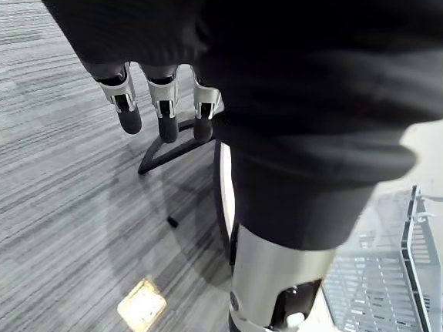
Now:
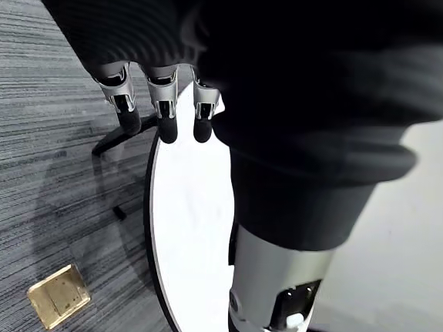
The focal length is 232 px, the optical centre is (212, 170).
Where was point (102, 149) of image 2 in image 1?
[147, 167]
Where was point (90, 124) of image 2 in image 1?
[130, 146]
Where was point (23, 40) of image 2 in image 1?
[57, 82]
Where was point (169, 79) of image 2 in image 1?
on the gripper
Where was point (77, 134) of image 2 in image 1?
[122, 159]
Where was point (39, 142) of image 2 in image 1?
[95, 176]
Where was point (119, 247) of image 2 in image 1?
[179, 252]
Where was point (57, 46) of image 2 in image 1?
[86, 78]
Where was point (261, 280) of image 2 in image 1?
on the gripper
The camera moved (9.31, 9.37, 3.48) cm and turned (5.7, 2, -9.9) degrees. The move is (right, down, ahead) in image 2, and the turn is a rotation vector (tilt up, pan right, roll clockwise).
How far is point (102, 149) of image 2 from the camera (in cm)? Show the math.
Match in image 1: (147, 167)
Lens distortion: small
With the camera's turn undone = (147, 167) rotated by (-5.7, -2, 9.9) degrees = (138, 178)
Parallax in x = 138 - 102 = 36 px
Pixels from centre = 138 - 212 = -74 px
Depth = (focal length × move right - pixels from centre × move ahead) / parallax = (232 × 9.31 - (-74) × 3.48) / 36 = (2159.92 - (-257.52)) / 36 = 2417.44 / 36 = 67.2 cm
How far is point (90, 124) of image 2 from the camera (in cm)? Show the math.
Match in image 1: (130, 146)
Lens distortion: small
With the camera's turn undone = (130, 146) rotated by (-5.7, -2, 9.9) degrees = (125, 154)
Parallax in x = 125 - 90 = 35 px
Pixels from centre = 125 - 212 = -87 px
Depth = (focal length × move right - pixels from centre × move ahead) / parallax = (232 × 9.31 - (-87) × 3.48) / 35 = (2159.92 - (-302.76)) / 35 = 2462.68 / 35 = 70.4 cm
